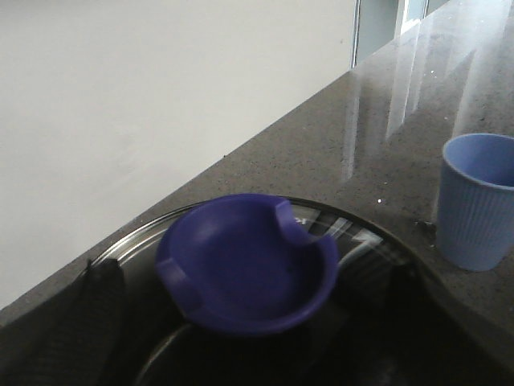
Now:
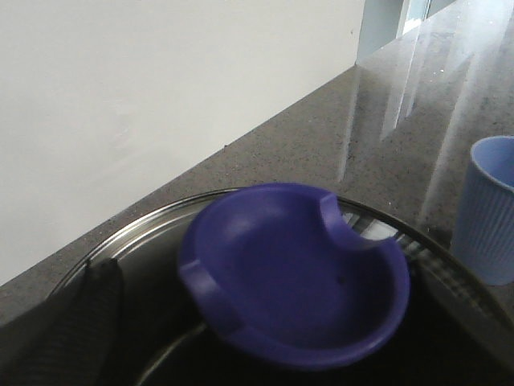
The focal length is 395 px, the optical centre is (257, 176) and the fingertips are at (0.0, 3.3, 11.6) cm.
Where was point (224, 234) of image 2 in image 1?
[196, 237]
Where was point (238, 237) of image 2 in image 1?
[208, 239]
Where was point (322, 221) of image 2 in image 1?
[277, 223]
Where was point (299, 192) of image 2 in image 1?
[258, 201]
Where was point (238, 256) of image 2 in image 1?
[207, 254]
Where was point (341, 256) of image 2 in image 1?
[290, 250]
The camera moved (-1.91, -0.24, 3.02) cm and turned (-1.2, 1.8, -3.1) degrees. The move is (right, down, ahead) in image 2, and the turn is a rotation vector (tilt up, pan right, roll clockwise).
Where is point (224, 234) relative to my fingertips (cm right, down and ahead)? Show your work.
Same point in image 1: (196, 237)
Lens distortion: small
Without the rotation = (196, 237) rotated by (1.2, -1.8, 3.1) degrees = (180, 225)
Parallax in x = 180 - 224 = -44 px
Pixels from centre = 180 - 257 = -77 px
Depth = (focal length * move right - pixels from centre * move ahead) / parallax = (395 * (-1.91) - (-77) * 3.02) / (-44) = (-754.45 - (-232.54)) / (-44) = -521.91 / (-44) = 11.9 cm
Right of the camera = (x - centre x) * depth / focal length = (224 - 257) * 11.9 / 395 = -1.0 cm
Down from the camera = (y - centre y) * depth / focal length = (234 - 176) * 11.9 / 395 = 1.7 cm
From the fingertips = (right, down, depth) - fingertips = (-1.0, 1.7, 11.9) - (0.0, 3.3, 11.6) = (-1.0, -1.6, 0.3) cm
Between the fingers? maybe
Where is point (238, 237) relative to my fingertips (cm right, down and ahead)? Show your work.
Same point in image 1: (208, 239)
Lens distortion: small
Without the rotation = (208, 239) rotated by (1.2, -1.8, 3.1) degrees = (192, 228)
Parallax in x = 192 - 238 = -46 px
Pixels from centre = 192 - 257 = -65 px
Depth = (focal length * move right - pixels from centre * move ahead) / parallax = (395 * (-1.91) - (-65) * 3.02) / (-46) = (-754.45 - (-196.3)) / (-46) = -558.15 / (-46) = 12.1 cm
Right of the camera = (x - centre x) * depth / focal length = (238 - 257) * 12.1 / 395 = -0.6 cm
Down from the camera = (y - centre y) * depth / focal length = (237 - 176) * 12.1 / 395 = 1.9 cm
From the fingertips = (right, down, depth) - fingertips = (-0.6, 1.9, 12.1) - (0.0, 3.3, 11.6) = (-0.6, -1.4, 0.5) cm
Between the fingers? maybe
